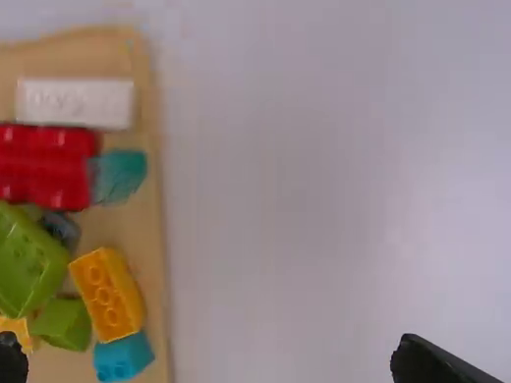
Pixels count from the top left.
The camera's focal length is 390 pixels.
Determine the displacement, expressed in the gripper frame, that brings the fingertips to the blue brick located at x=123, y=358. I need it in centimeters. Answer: left 5.8 / down 13.5 / forward 12.6
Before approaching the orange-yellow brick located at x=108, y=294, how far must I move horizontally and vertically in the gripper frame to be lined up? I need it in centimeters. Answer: left 6.8 / down 9.6
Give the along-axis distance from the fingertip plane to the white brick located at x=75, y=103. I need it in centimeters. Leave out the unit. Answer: 20.8
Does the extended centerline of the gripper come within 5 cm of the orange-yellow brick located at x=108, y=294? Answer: Nope.
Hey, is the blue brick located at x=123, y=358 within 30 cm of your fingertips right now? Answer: Yep.
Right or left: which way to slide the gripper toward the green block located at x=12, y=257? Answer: left
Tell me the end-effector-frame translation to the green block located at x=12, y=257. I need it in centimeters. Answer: left 14.4 / down 8.0 / forward 17.1
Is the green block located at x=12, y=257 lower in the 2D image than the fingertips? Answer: Nope.
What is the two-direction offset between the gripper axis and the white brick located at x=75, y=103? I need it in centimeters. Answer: left 9.2 / up 2.5
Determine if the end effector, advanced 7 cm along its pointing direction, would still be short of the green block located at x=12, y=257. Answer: Yep.
